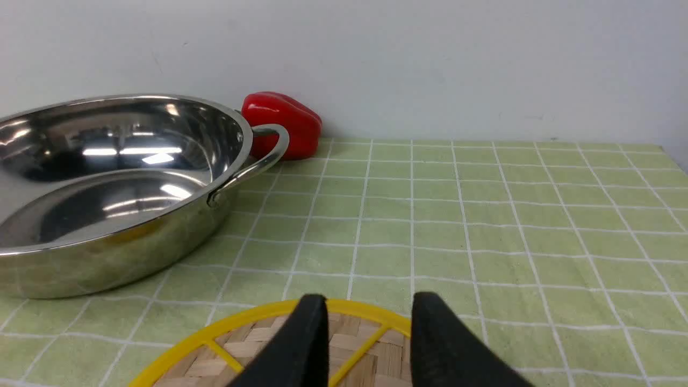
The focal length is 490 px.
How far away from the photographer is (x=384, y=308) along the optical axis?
1.131 feet

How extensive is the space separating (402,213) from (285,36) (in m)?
0.240

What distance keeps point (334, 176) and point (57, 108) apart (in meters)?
0.285

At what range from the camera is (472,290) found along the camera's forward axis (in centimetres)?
36.1

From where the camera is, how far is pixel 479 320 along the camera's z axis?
33.5 centimetres

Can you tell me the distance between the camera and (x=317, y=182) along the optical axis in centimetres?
49.8

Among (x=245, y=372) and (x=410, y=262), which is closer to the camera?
(x=245, y=372)

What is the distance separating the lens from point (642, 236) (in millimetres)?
418

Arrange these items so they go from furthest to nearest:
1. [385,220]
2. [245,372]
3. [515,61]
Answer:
[515,61], [385,220], [245,372]

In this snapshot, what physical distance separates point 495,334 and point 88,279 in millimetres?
276

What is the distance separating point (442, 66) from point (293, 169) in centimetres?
20.0

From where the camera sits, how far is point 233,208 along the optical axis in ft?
1.490

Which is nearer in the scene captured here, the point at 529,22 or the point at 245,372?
the point at 245,372

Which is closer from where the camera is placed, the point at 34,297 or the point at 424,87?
the point at 34,297

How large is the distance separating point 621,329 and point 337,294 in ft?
0.636

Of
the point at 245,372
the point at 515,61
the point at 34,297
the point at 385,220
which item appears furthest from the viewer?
the point at 515,61

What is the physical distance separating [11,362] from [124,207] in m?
0.183

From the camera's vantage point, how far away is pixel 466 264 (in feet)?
1.264

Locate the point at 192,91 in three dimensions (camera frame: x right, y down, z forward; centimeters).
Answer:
(-19.2, -13.2, 58.1)

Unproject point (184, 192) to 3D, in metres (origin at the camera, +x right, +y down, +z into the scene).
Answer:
(-0.168, -0.010, 0.484)

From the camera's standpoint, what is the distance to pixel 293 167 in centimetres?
52.7

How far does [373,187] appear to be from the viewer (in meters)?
0.489

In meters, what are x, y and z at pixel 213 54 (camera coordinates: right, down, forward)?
(-0.159, -0.167, 0.550)
